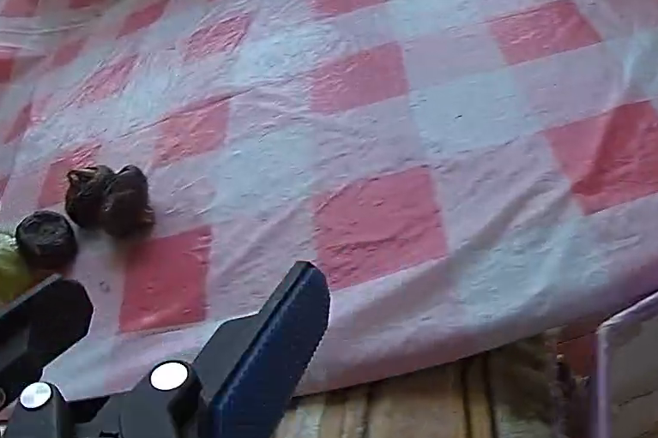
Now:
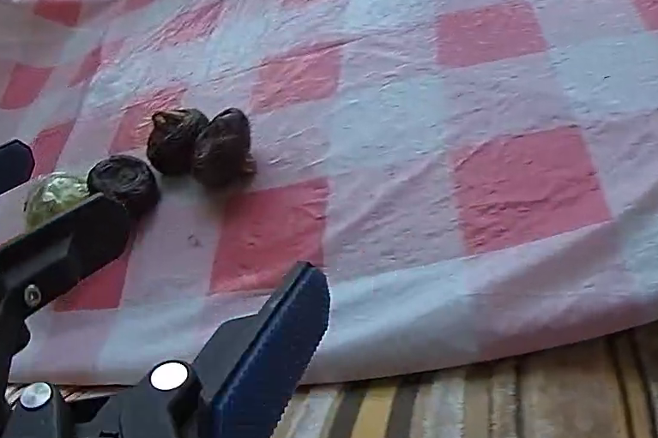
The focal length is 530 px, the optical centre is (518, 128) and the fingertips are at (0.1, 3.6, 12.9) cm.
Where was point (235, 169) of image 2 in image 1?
[135, 220]
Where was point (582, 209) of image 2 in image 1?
[423, 246]
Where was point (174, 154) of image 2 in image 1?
[86, 209]
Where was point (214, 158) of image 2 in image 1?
[116, 211]
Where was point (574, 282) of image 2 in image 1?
[412, 315]
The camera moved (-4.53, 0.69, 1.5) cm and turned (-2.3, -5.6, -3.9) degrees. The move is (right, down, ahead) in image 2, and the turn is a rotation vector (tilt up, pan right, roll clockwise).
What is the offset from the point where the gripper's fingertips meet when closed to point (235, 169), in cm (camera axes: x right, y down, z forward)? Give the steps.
Match in image 1: (135, 220)
Lens distortion: too large to triangulate
Depth ≈ 21.9 cm
Right of the camera ≈ -13.1 cm
Down from the camera ≈ 1.9 cm
From the fingertips = (right, down, depth) - fingertips = (-13.1, 1.9, 21.9) - (0.1, 3.6, 12.9) = (-13.2, -1.7, 9.0) cm
Would the fingertips close on that exact spot? no
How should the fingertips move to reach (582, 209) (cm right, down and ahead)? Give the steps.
Match in image 1: (423, 246)
Lens distortion: small
Corrected for the turn = (423, 246) rotated by (2.3, 5.6, 3.9) degrees = (469, 218)
Shift in x = 469 - 582 = -113 px
Pixels from centre = 469 - 518 = -49 px
Depth = (focal length · move right - pixels from centre · move ahead) / shift = (530 · (-4.53) - (-49) · 1.5) / (-113) = (-2400.9 - (-73.5)) / (-113) = -2327.4 / (-113) = 20.6 cm
Right of the camera = (x - centre x) · depth / focal length = (582 - 518) · 20.6 / 530 = 2.5 cm
Down from the camera = (y - centre y) · depth / focal length = (209 - 128) · 20.6 / 530 = 3.1 cm
From the fingertips = (right, down, depth) - fingertips = (2.5, 3.1, 20.6) - (0.1, 3.6, 12.9) = (2.4, -0.5, 7.7) cm
Would the fingertips close on that exact spot? no
